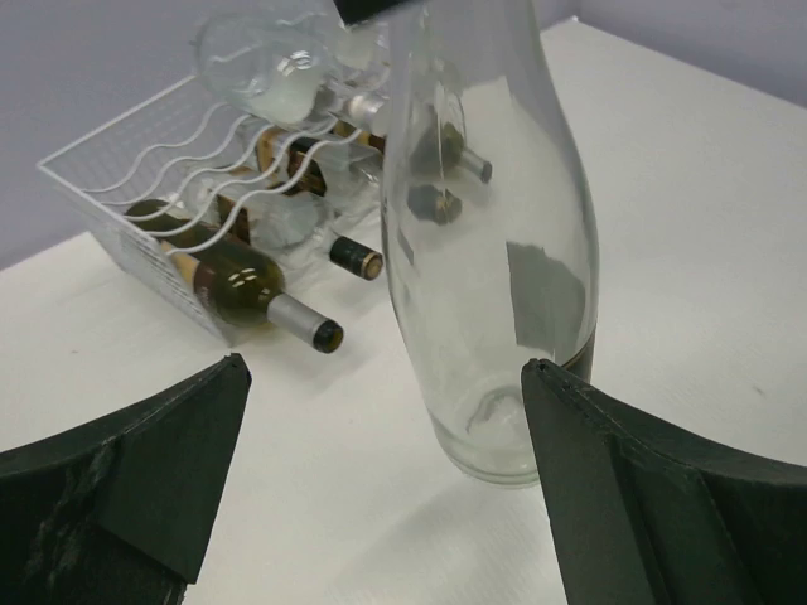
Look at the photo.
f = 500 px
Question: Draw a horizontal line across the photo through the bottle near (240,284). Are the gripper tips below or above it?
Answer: Below

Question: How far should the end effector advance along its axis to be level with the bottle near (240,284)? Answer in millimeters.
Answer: 220 millimetres

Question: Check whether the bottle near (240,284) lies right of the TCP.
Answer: No

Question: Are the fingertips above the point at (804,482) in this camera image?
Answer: Yes

